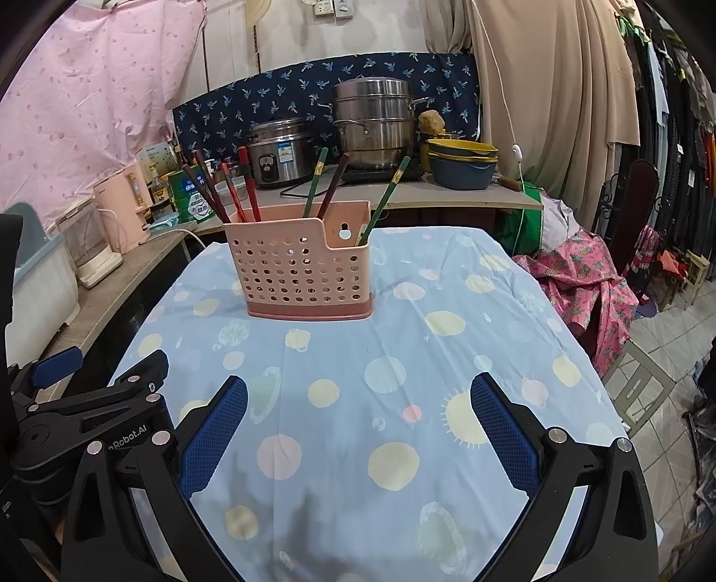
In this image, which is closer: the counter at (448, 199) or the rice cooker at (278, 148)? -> In the depth comparison of the counter at (448, 199) and the rice cooker at (278, 148), the closer one is the counter.
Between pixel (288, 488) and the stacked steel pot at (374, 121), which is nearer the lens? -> Looking at the stacked steel pot at (374, 121) and pixel (288, 488), the camera sits closer to pixel (288, 488).
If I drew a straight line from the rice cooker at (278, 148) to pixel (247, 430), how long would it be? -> A string stretched from the rice cooker at (278, 148) to pixel (247, 430) would measure 91.4 centimeters.
